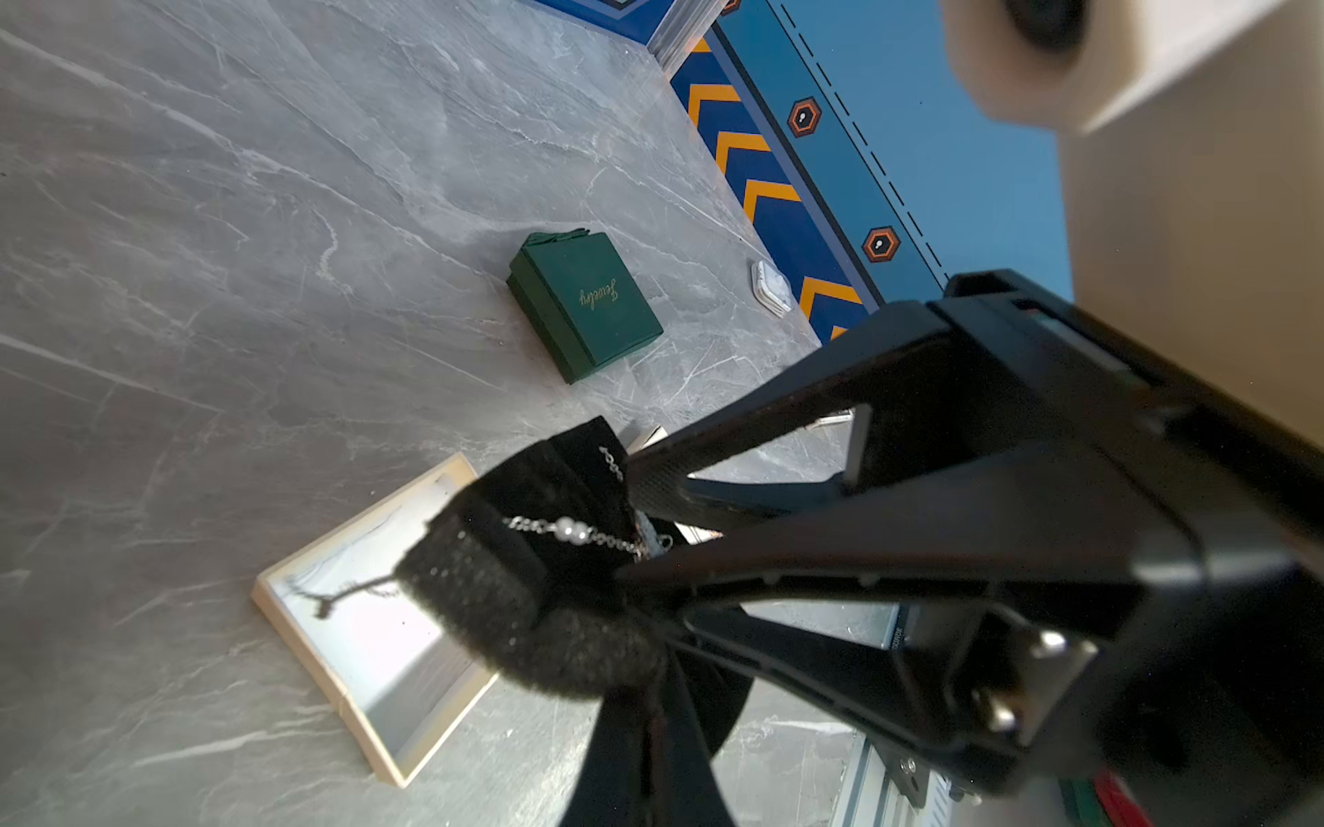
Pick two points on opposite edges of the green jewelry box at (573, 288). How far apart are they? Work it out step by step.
True size ≈ 9.5 cm
Opposite edges: (540, 233), (617, 359)
Size in the image = sqrt((617 - 540)^2 + (359 - 233)^2) = 148 px
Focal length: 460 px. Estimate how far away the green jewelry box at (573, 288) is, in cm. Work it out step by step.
Distance = focal length * true size / size in the image = 460 * 9.5 / 148 = 29.5 cm
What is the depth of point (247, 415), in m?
0.199
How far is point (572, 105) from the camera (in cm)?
46.7
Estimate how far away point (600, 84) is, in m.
0.522
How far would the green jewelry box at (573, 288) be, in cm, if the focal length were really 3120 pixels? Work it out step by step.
Distance = focal length * true size / size in the image = 3120 * 9.5 / 148 = 200.3 cm
